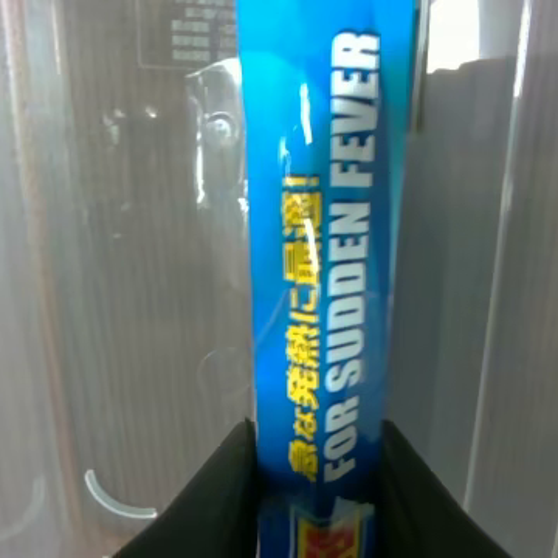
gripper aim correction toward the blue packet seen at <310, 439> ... 0.0 in to the left, then 0.8 in up
